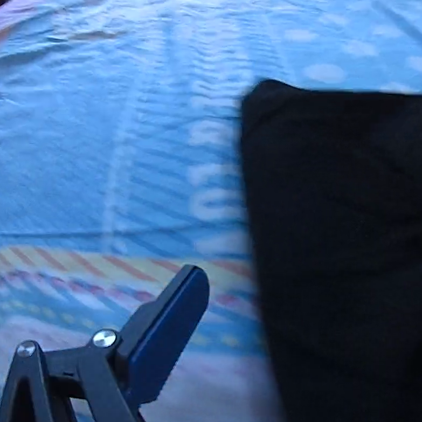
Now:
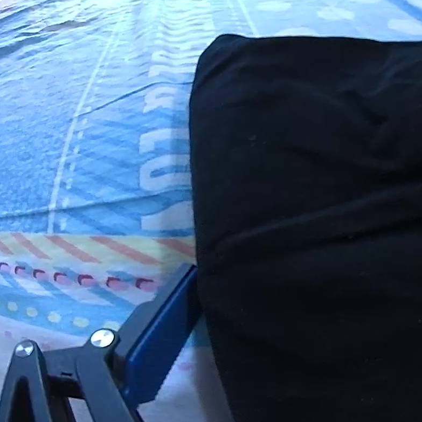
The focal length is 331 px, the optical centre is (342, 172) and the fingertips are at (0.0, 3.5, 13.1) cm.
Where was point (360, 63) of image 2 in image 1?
[391, 117]
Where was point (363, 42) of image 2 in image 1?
[392, 96]
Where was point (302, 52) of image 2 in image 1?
[339, 104]
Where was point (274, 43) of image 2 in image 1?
[316, 96]
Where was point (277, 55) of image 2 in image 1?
[318, 106]
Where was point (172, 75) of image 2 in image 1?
[214, 108]
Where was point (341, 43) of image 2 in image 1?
[373, 97]
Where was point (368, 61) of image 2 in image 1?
[397, 115]
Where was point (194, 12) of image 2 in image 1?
[225, 36]
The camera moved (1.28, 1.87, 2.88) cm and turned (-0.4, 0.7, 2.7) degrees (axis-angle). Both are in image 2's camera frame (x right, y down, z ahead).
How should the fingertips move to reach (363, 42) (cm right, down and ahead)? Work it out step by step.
Match in image 1: (392, 96)
Lens distortion: too large to triangulate
Depth ≈ 14.9 cm
Right of the camera ≈ 1.0 cm
Down from the camera ≈ -6.2 cm
Offset = (right, down, depth) − fingertips = (1.0, -6.2, 14.9) − (0.0, 3.5, 13.1) = (1.0, -9.7, 1.8) cm
Between the fingers? no
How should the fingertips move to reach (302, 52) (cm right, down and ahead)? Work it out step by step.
Match in image 1: (339, 104)
Lens distortion: too large to triangulate
Depth ≈ 13.9 cm
Right of the camera ≈ -1.8 cm
Down from the camera ≈ -5.3 cm
Offset = (right, down, depth) − fingertips = (-1.8, -5.3, 13.9) − (0.0, 3.5, 13.1) = (-1.8, -8.8, 0.8) cm
Between the fingers? no
